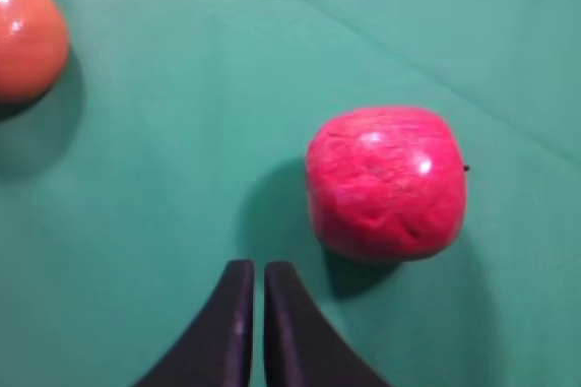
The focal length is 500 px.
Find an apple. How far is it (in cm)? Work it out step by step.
Location: (385, 169)
Edge pixels: (307, 183), (465, 183)
Span in pixels = 465 - 307 = 158 px
Physical span ≈ 6.7 cm
Depth = focal length · physical span / span in pixels = 500 · 6.7 / 158 = 21.2 cm
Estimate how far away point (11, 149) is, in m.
0.30
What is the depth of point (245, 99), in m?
0.30
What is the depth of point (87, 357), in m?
0.27
